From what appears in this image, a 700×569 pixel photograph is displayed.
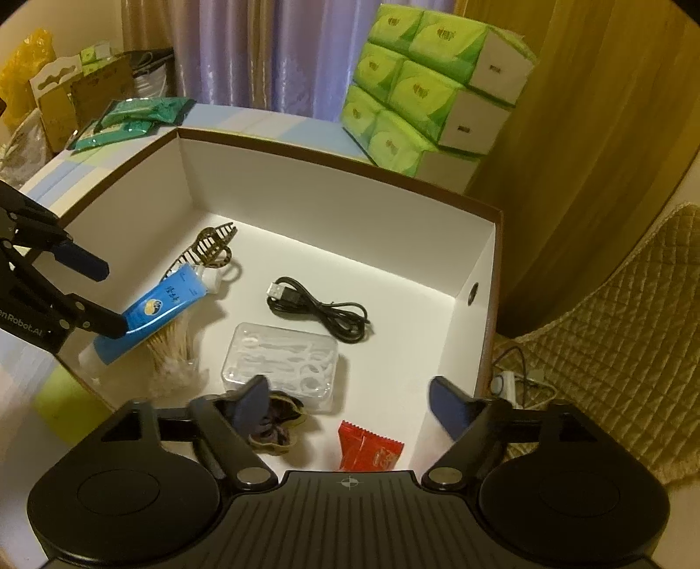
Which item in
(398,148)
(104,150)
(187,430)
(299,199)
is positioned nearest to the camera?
(187,430)

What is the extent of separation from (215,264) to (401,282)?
0.613ft

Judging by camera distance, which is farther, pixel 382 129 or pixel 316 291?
pixel 382 129

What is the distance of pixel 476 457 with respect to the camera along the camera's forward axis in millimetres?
63

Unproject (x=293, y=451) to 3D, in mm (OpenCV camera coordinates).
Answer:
(-41, 111, 228)

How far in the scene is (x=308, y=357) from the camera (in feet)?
0.82

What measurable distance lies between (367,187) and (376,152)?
0.21m

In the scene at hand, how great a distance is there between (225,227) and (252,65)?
1345 mm

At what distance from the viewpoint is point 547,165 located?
472 mm

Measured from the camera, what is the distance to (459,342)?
0.779 feet

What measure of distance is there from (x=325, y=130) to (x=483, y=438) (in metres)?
0.58

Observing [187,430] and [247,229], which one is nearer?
[187,430]

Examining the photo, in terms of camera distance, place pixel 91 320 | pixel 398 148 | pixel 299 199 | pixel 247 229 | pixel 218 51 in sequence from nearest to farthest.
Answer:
pixel 91 320
pixel 299 199
pixel 247 229
pixel 398 148
pixel 218 51

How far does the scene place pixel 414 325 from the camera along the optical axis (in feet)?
1.00

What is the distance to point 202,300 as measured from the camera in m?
0.30

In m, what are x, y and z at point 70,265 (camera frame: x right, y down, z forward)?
(-0.210, -0.029, 0.180)

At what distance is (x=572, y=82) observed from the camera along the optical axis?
0.34 m

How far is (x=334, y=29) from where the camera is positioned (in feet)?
3.33

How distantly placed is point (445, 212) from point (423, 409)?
164 millimetres

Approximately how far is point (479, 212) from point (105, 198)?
13.24 inches

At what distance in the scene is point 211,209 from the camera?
36.5 cm

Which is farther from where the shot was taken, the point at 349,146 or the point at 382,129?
the point at 349,146

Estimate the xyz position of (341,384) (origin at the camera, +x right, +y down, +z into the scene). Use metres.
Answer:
(-0.006, 0.067, 0.265)
